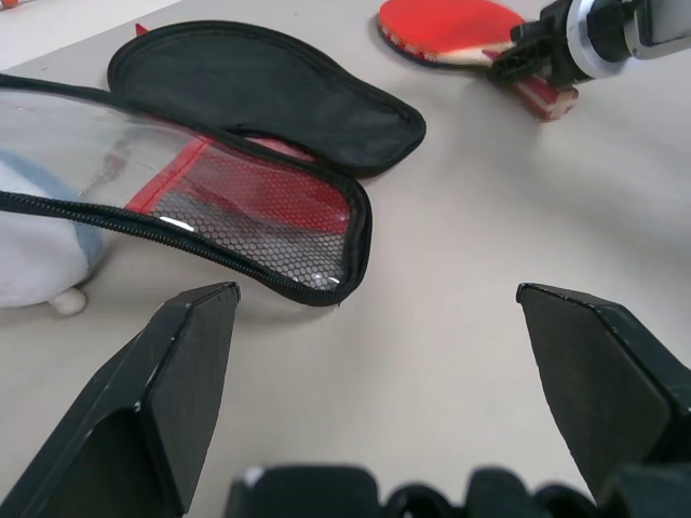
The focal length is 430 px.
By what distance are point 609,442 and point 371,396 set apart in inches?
5.07

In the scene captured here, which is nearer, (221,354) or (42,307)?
(221,354)

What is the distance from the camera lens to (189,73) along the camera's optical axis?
13.45 inches

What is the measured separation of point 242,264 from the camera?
17.8 cm

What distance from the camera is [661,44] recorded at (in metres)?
0.246

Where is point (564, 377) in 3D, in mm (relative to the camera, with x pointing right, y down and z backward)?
(43, 23, -84)

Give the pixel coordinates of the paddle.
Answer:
[454, 26]

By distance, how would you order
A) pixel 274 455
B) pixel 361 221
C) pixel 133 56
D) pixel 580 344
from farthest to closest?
pixel 133 56
pixel 361 221
pixel 274 455
pixel 580 344

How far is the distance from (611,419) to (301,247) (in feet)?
0.551

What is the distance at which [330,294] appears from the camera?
200 mm

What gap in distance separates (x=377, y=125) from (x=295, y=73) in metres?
0.093

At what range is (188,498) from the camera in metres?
0.068

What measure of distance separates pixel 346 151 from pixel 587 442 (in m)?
0.245

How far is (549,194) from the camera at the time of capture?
28.9cm

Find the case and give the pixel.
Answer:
[249,206]

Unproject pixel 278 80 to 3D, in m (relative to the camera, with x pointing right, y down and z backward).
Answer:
(-0.057, -0.147, -0.347)

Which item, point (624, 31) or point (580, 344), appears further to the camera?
point (624, 31)

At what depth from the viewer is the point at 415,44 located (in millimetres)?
375

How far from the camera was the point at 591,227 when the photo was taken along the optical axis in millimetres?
273
